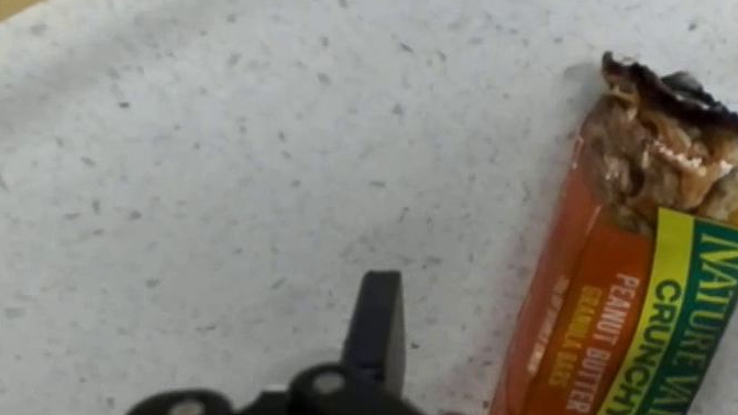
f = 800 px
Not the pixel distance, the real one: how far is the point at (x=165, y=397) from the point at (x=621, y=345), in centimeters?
9.8 centimeters or so.
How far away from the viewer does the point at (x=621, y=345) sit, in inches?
Maybe 6.6 inches.
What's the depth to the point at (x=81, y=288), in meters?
Estimated at 0.192 meters.
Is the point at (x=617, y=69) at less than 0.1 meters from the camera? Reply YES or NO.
NO.
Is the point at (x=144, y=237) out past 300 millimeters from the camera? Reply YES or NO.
NO.
